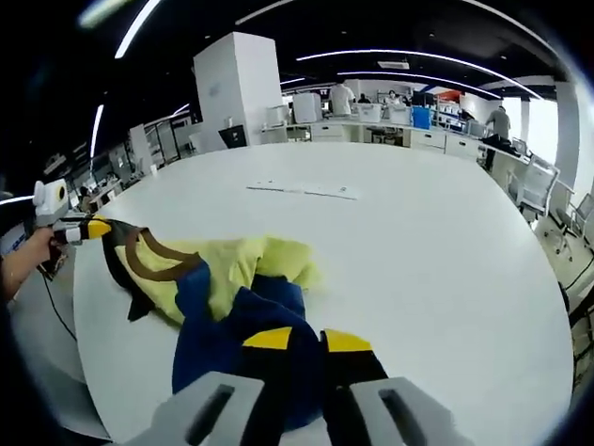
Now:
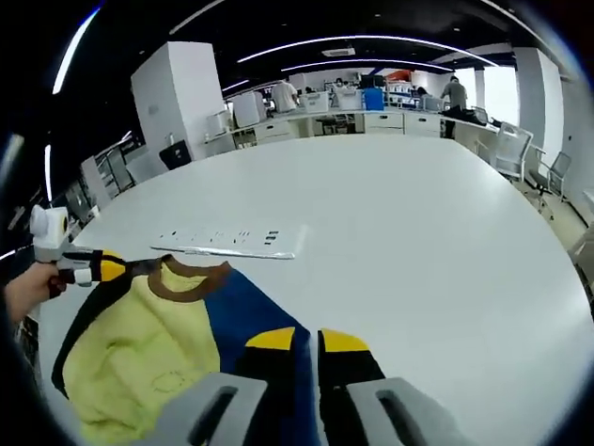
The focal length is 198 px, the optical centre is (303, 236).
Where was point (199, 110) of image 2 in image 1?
[260, 100]
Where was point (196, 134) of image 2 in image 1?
[255, 121]
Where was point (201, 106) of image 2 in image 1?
[262, 97]
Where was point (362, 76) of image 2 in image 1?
[414, 92]
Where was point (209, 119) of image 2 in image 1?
[268, 111]
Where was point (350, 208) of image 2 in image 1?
[387, 186]
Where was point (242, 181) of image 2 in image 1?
[315, 163]
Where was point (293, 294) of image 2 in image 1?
[356, 211]
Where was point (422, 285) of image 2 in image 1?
[419, 218]
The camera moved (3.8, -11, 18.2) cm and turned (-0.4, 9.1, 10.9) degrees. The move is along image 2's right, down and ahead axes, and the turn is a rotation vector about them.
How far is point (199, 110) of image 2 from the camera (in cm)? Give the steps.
In image 1: (260, 100)
Lens distortion: too large to triangulate
Estimated depth ≈ 196.3 cm
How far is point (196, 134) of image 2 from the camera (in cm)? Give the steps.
In image 1: (255, 121)
Lens distortion: too large to triangulate
Estimated depth ≈ 202.7 cm
